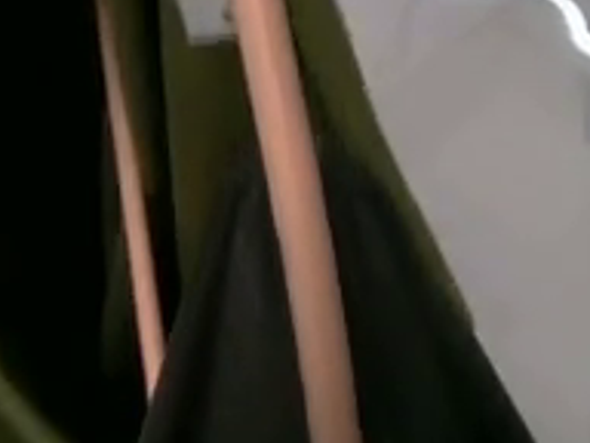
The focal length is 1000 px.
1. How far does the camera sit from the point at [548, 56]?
around 1.44 m
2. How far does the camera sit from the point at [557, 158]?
around 1.35 m
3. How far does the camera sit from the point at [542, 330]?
around 1.21 m
